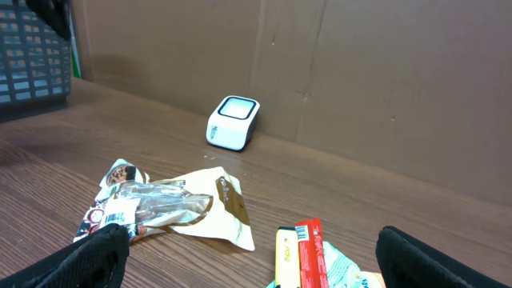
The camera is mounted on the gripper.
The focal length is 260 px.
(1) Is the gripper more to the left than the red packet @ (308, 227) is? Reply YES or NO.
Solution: YES
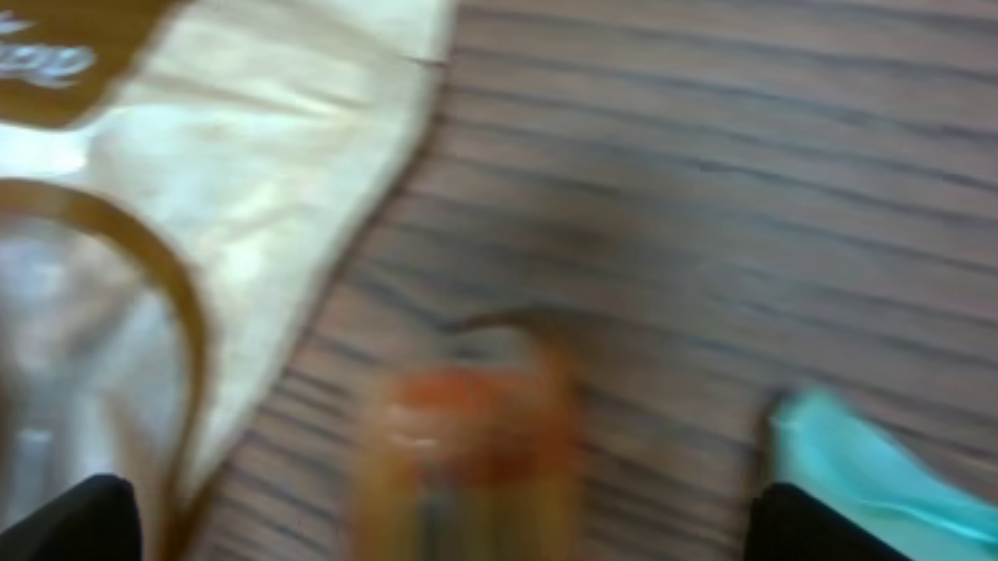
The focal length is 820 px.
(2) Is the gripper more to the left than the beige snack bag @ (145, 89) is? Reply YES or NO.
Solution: NO
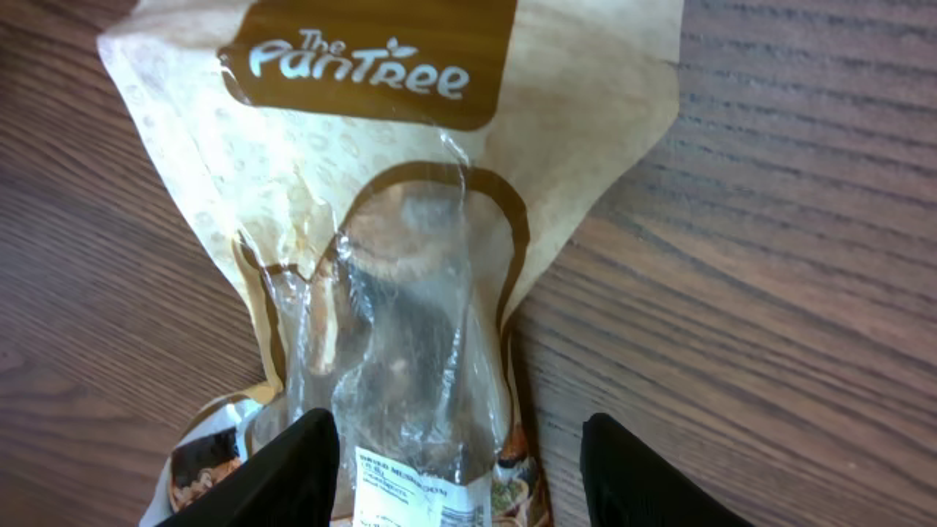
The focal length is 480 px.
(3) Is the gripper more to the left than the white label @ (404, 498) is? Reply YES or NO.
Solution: NO
